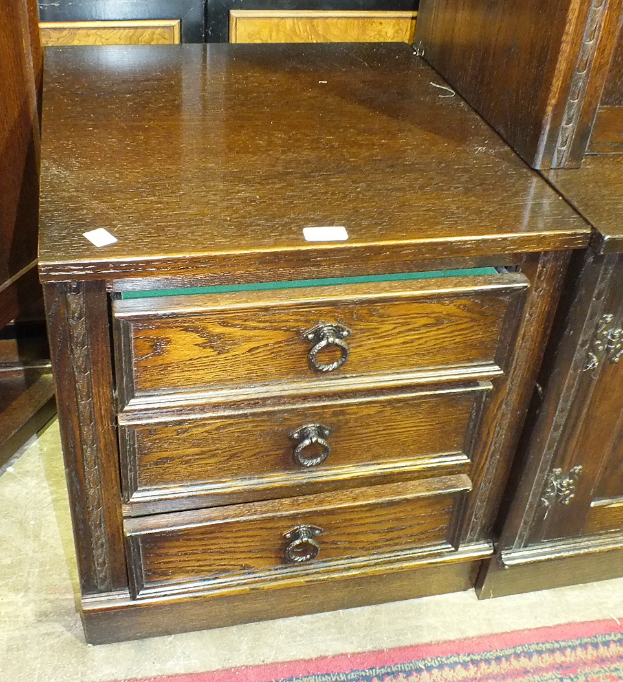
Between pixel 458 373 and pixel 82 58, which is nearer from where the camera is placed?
pixel 458 373

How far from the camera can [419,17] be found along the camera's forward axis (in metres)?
1.38

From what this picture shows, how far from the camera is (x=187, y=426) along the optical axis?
970mm

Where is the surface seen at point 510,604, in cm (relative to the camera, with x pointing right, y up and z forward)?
(34, -44, 131)

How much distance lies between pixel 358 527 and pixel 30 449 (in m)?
0.72

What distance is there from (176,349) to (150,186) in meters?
0.20

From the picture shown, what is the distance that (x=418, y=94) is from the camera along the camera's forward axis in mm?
1227

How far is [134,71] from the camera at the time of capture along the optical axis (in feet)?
4.00

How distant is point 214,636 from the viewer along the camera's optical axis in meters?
1.23

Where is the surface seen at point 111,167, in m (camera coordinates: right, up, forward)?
(-0.25, 0.22, 0.96)

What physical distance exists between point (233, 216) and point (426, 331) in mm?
275

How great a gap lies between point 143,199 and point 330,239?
0.23m

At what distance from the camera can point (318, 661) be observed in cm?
120

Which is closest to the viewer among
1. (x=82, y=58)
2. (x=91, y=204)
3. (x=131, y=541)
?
(x=91, y=204)

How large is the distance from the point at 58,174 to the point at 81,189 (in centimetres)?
5

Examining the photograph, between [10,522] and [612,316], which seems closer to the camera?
[612,316]

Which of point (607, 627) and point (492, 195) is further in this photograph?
point (607, 627)

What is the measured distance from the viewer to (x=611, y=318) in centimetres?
100

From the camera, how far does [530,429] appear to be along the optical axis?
110 cm

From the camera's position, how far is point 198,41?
141 centimetres

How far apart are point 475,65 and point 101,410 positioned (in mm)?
747

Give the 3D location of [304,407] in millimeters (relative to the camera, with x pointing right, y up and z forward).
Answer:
(-9, -84, 990)

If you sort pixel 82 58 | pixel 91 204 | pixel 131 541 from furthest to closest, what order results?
pixel 82 58 > pixel 131 541 > pixel 91 204
